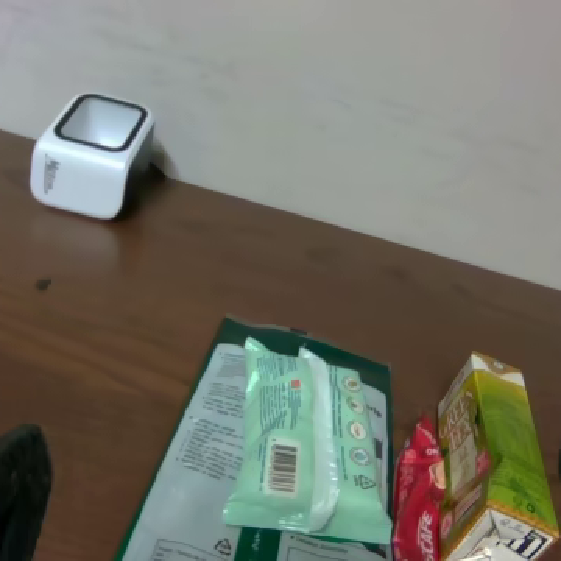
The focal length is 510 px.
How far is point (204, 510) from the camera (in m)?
0.250
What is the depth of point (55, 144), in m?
0.464
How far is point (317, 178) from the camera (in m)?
0.600
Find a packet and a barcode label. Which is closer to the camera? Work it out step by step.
Packet: pixel (419, 482), depth ≈ 29.9 cm
Barcode label: pixel (281, 457), depth ≈ 26.2 cm
Depths: 26.2 < 29.9
Closer: barcode label
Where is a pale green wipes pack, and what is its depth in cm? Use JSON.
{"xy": [306, 483], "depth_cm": 25.5}
